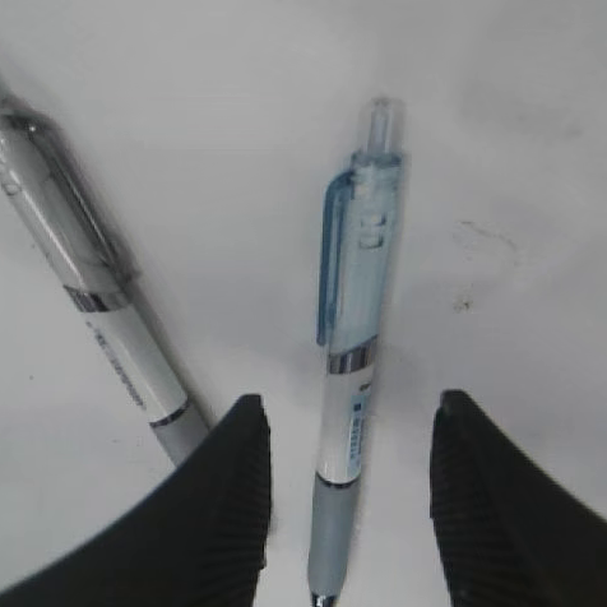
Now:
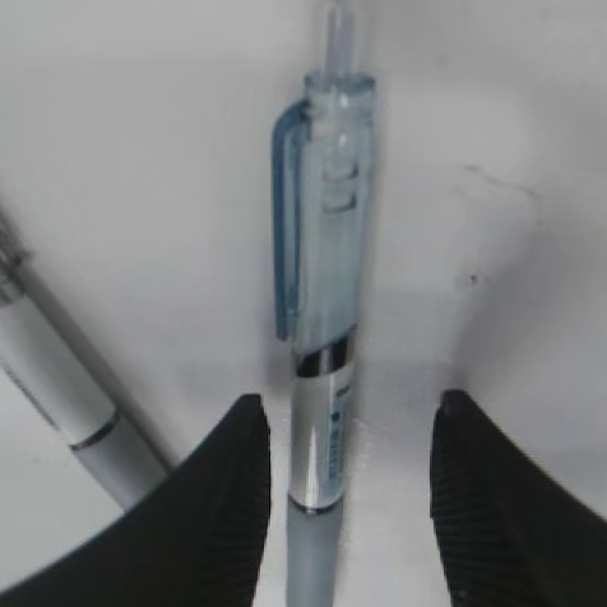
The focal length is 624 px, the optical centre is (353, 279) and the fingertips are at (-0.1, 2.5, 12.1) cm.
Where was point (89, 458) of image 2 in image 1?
[164, 434]
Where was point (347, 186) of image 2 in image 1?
[377, 231]
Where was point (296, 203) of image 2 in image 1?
[338, 243]
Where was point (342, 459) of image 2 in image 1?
[361, 443]
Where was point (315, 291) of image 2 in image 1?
[348, 307]
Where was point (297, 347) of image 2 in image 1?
[332, 351]
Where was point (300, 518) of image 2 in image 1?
[324, 491]
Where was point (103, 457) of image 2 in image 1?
[175, 434]
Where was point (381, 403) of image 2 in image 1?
[394, 401]
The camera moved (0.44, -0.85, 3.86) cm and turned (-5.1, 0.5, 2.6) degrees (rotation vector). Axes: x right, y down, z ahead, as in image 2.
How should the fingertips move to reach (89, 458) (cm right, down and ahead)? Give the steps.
In image 1: (164, 434)
Lens distortion: small
Corrected for the turn = (164, 434) rotated by (5.1, -0.5, -2.6) degrees = (167, 385)
Parallax in x = 167 - 89 = 78 px
Pixels from centre = 167 - 353 = -186 px
Depth = (focal length * move right - pixels from centre * move ahead) / parallax = (624 * 0.44 - (-186) * 3.86) / 78 = (274.56 - (-717.96)) / 78 = 992.52 / 78 = 12.7 cm
Right of the camera = (x - centre x) * depth / focal length = (89 - 353) * 12.7 / 624 = -5.4 cm
Down from the camera = (y - centre y) * depth / focal length = (458 - 279) * 12.7 / 624 = 3.6 cm
From the fingertips = (right, down, depth) - fingertips = (-5.4, 3.6, 12.7) - (-0.1, 2.5, 12.1) = (-5.3, 1.1, 0.6) cm
Would the fingertips close on that exact spot? no
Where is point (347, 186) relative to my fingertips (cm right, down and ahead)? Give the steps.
In image 1: (377, 231)
Lens distortion: small
Corrected for the turn = (377, 231) rotated by (5.1, -0.5, -2.6) degrees = (368, 174)
Parallax in x = 368 - 347 = 21 px
Pixels from centre = 368 - 353 = 15 px
Depth = (focal length * move right - pixels from centre * move ahead) / parallax = (624 * 0.44 - 15 * 3.86) / 21 = (274.56 - 57.9) / 21 = 216.66 / 21 = 10.3 cm
Right of the camera = (x - centre x) * depth / focal length = (347 - 353) * 10.3 / 624 = -0.1 cm
Down from the camera = (y - centre y) * depth / focal length = (186 - 279) * 10.3 / 624 = -1.5 cm
From the fingertips = (right, down, depth) - fingertips = (-0.1, -1.5, 10.3) - (-0.1, 2.5, 12.1) = (0.0, -4.0, -1.8) cm
Would the fingertips close on that exact spot? no
